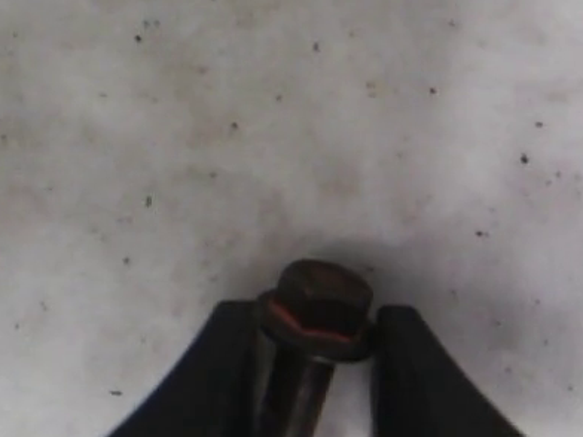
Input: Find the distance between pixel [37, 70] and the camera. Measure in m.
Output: 0.126 m
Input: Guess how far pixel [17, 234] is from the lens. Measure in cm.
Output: 13.5 cm
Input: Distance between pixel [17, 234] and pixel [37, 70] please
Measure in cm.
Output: 3.0 cm
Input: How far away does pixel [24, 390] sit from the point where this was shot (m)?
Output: 0.143 m
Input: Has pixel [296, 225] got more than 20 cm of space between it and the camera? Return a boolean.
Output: False
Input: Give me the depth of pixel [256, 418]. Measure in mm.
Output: 113 mm
